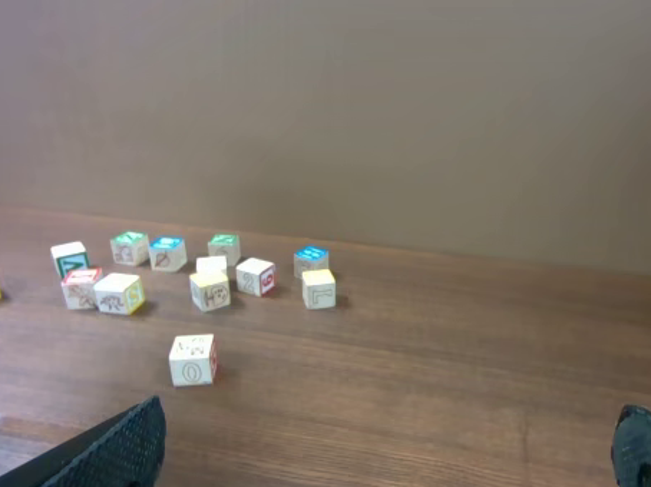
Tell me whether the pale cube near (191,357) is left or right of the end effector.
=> left
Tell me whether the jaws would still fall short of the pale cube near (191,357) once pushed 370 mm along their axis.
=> no
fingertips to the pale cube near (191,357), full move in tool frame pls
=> left 155 mm, down 149 mm, forward 221 mm
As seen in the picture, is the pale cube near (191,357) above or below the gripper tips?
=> above
